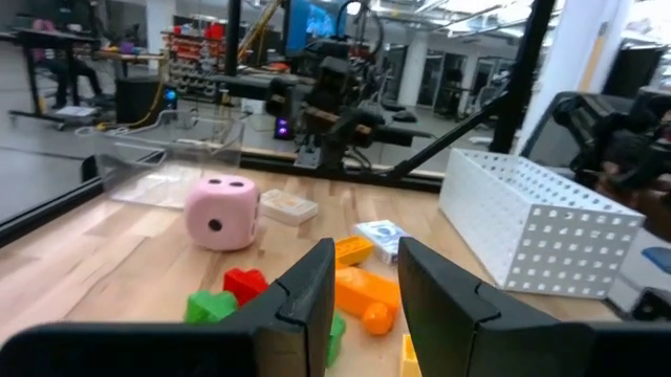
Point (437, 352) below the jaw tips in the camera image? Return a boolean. true
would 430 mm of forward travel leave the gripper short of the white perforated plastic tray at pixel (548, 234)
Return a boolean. false
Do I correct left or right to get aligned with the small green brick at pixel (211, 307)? left
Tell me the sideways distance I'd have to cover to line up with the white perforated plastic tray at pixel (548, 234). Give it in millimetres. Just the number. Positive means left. -238
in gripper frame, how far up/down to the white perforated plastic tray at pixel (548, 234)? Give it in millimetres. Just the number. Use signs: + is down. 128
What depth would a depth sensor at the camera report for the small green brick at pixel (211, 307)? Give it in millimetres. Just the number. 290
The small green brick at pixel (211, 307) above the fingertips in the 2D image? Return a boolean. false
